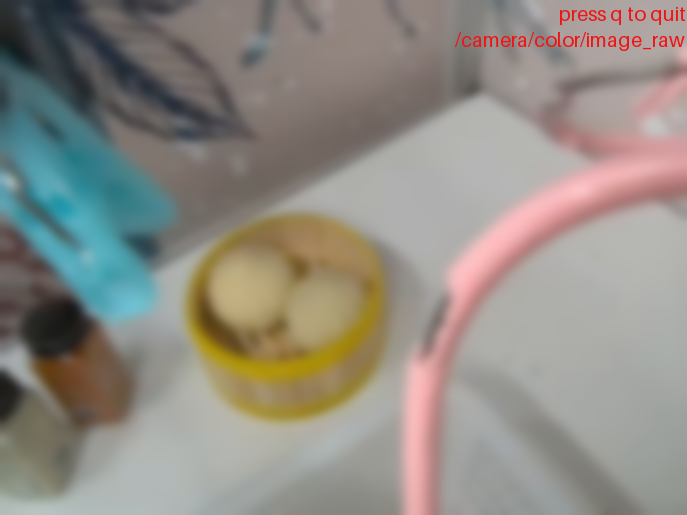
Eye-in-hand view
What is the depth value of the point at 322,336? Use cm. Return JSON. {"value_cm": 50.0}
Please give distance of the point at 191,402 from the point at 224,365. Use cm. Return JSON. {"value_cm": 6.8}
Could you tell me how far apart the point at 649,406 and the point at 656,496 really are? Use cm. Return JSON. {"value_cm": 7.3}
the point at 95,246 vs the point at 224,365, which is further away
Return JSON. {"value": "point at 224,365"}
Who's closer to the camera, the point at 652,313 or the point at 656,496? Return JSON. {"value": "point at 656,496"}
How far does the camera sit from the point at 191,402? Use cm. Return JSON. {"value_cm": 53.8}
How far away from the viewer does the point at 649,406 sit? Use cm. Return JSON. {"value_cm": 48.9}
